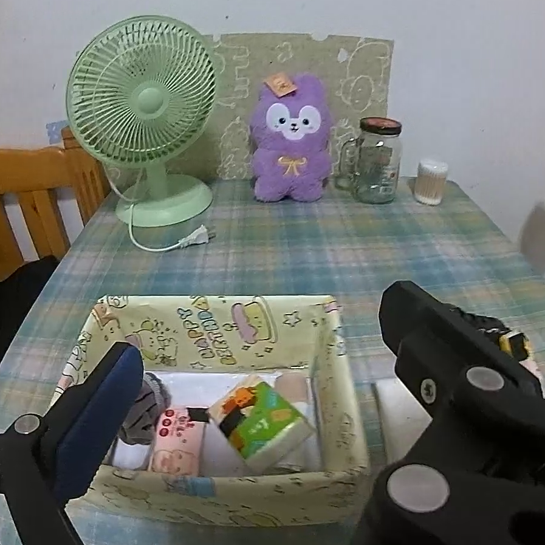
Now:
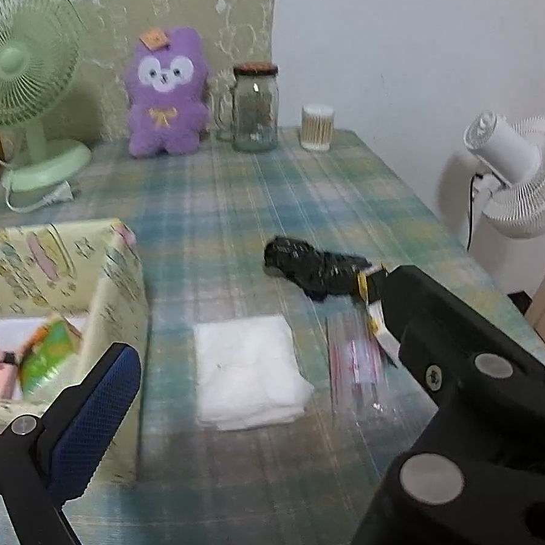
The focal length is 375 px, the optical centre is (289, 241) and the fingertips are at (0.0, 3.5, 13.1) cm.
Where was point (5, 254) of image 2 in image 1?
[201, 320]
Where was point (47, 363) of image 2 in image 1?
[269, 427]
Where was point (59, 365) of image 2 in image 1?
[286, 429]
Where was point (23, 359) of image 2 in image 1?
[230, 421]
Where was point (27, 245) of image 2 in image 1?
[230, 313]
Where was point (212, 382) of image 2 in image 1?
[405, 432]
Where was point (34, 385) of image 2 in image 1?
[257, 448]
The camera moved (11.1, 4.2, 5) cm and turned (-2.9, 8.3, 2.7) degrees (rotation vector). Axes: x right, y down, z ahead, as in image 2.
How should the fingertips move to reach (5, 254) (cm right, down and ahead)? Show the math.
Match in image 1: (201, 320)
Lens distortion: too large to triangulate
Depth ≈ 22.9 cm
Right of the camera ≈ -22.0 cm
Down from the camera ≈ 1.0 cm
From the fingertips = (right, down, depth) - fingertips = (-22.0, 1.0, 22.9) - (0.0, 3.5, 13.1) = (-22.0, -2.5, 9.8) cm
If I closed now, would that point be between the fingertips? no
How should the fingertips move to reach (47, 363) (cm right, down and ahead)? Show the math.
Match in image 1: (269, 427)
Lens distortion: too large to triangulate
Depth ≈ 19.2 cm
Right of the camera ≈ -15.4 cm
Down from the camera ≈ 7.7 cm
From the fingertips = (right, down, depth) - fingertips = (-15.4, 7.7, 19.2) - (0.0, 3.5, 13.1) = (-15.4, 4.2, 6.1) cm
If I closed now, would that point be between the fingertips? no
